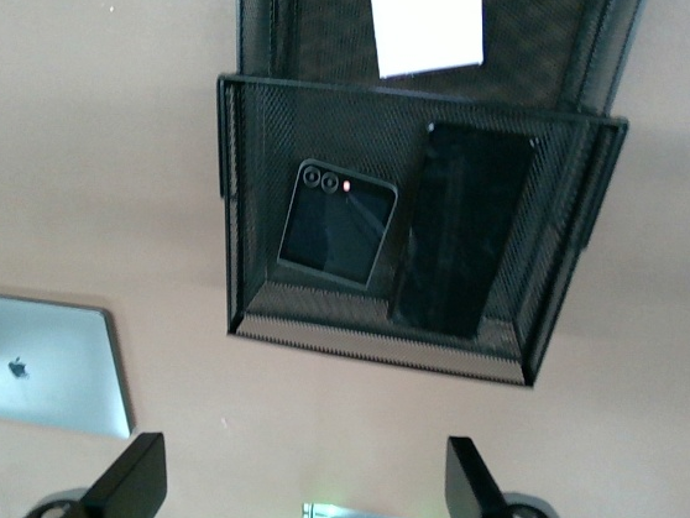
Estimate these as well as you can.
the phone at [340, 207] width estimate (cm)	7.2
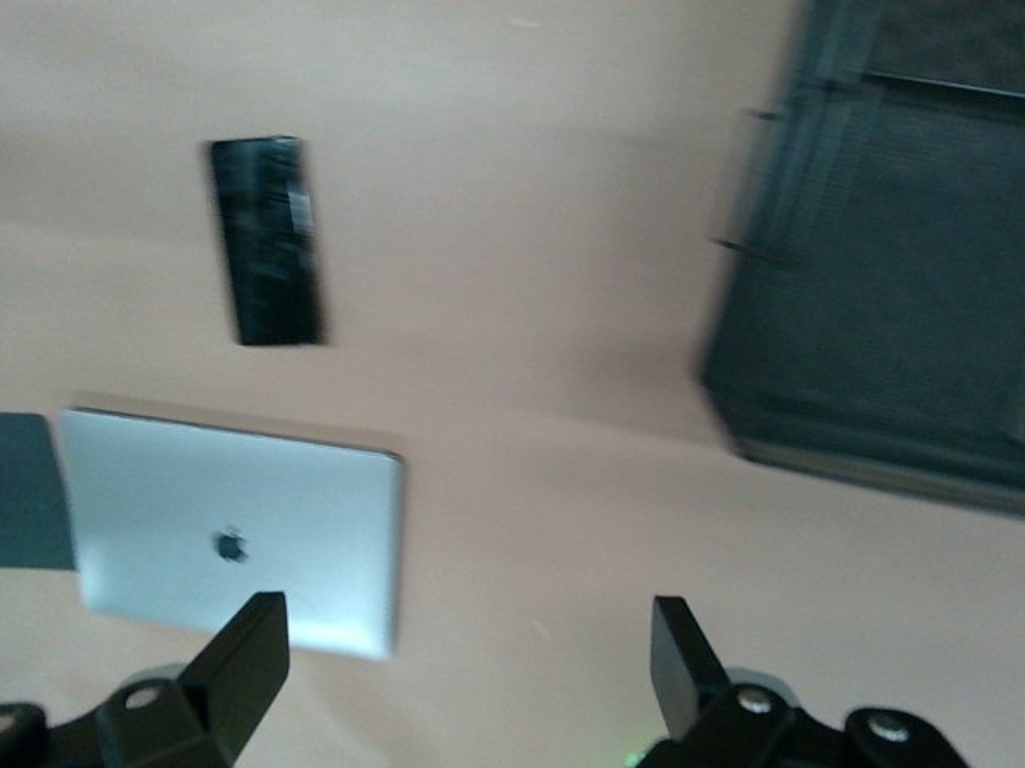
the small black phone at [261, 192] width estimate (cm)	7.1
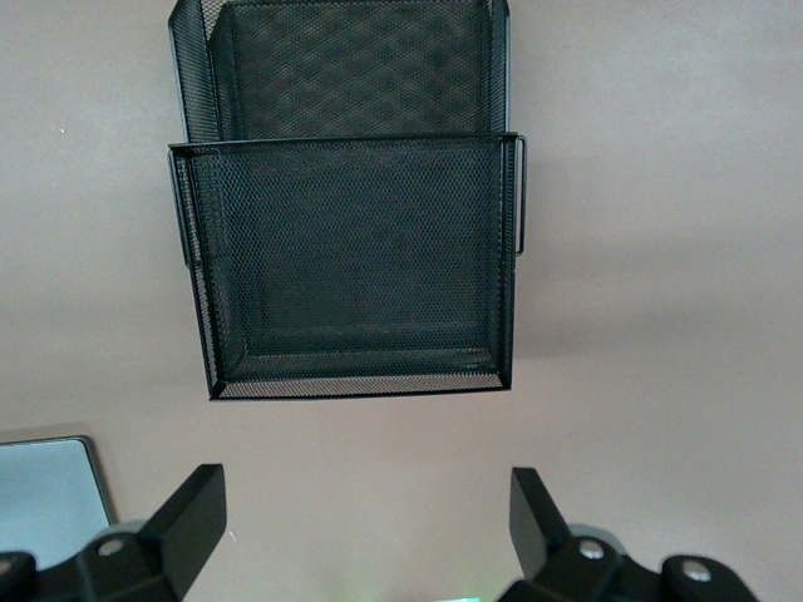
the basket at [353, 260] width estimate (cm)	24.9
